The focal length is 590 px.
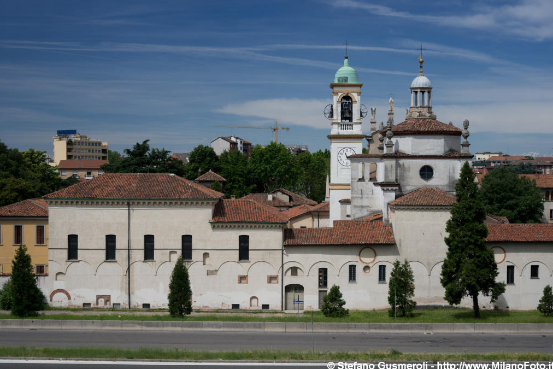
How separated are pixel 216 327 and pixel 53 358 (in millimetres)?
9283

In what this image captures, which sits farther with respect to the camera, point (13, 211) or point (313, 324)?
point (13, 211)

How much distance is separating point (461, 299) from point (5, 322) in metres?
27.1

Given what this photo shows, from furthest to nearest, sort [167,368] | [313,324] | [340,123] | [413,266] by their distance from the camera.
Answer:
[340,123]
[413,266]
[313,324]
[167,368]

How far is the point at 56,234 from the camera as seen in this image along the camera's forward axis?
40.0 m

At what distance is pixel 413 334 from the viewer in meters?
30.6

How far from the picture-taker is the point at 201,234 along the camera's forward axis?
1566 inches

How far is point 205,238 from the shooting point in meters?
39.8

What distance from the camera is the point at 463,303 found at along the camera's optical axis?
126 ft

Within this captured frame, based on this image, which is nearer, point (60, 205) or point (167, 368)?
point (167, 368)

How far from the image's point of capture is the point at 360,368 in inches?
913

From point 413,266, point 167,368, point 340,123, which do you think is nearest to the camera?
point 167,368

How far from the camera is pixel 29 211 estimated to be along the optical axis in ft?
148

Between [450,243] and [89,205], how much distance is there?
928 inches

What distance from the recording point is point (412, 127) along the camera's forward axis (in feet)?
140

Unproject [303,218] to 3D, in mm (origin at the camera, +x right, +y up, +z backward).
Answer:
(2897, -3686, -63150)

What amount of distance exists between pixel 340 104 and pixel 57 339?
38.8 metres

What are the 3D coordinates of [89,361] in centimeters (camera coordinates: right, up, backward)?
(-768, -729, -2430)

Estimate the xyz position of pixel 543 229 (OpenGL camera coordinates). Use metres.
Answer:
(17.67, -2.97, -39.04)

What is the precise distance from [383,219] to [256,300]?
34.2 feet

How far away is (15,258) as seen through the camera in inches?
1375

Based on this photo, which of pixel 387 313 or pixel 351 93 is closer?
pixel 387 313

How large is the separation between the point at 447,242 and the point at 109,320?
19753 millimetres
